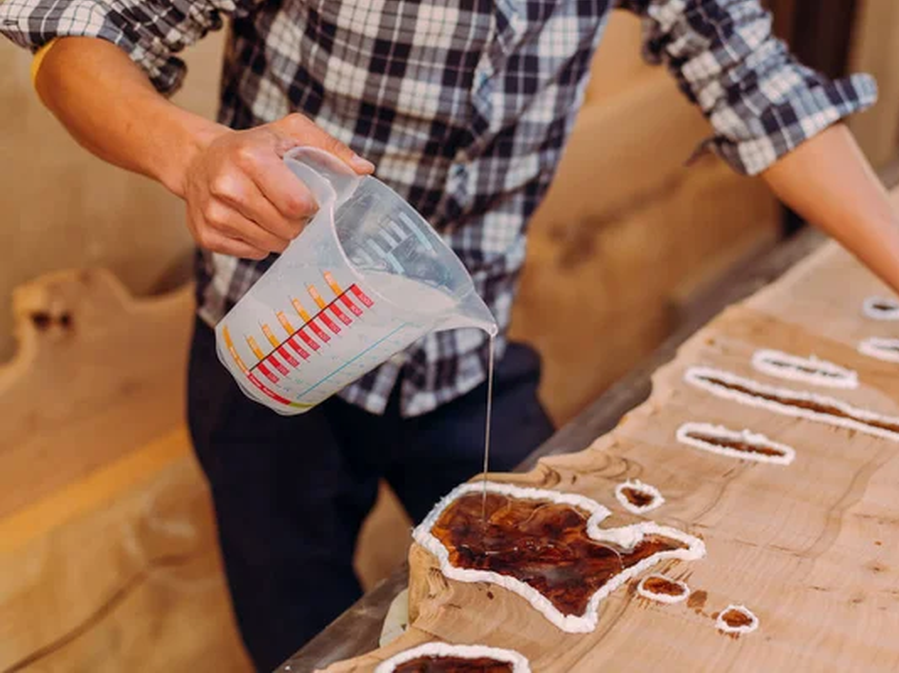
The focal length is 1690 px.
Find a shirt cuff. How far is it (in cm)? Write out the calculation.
Location: (795, 122)
Endpoints: (697, 152), (874, 81)
Size in the image = sqrt((874 - 697)^2 + (152 - 81)^2) = 191 px
Actual size: about 16.2 cm
Depth = focal length * actual size / size in the image = 1690 * 16.2 / 191 = 143.3 cm
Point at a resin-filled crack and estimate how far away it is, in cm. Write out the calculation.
Location: (547, 547)
Endpoints: (415, 530), (699, 557)
Size in the image = sqrt((699 - 415)^2 + (557 - 530)^2) = 285 px
Actual size: about 20.2 cm
Depth = focal length * actual size / size in the image = 1690 * 20.2 / 285 = 119.8 cm
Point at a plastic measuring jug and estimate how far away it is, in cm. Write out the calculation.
Location: (343, 294)
Endpoints: (242, 388), (424, 220)
Size in the image = sqrt((424 - 242)^2 + (388 - 220)^2) = 248 px
Actual size: about 16.5 cm
Depth = focal length * actual size / size in the image = 1690 * 16.5 / 248 = 112.4 cm
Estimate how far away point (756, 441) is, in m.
1.35
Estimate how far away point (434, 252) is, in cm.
112.3
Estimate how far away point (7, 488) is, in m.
1.75
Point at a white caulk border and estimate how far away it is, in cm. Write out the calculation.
Location: (592, 533)
Endpoints: (417, 540), (700, 557)
Size in the image = sqrt((700 - 417)^2 + (557 - 540)^2) = 284 px
Actual size: about 20.0 cm
Depth = focal length * actual size / size in the image = 1690 * 20.0 / 284 = 119.0 cm
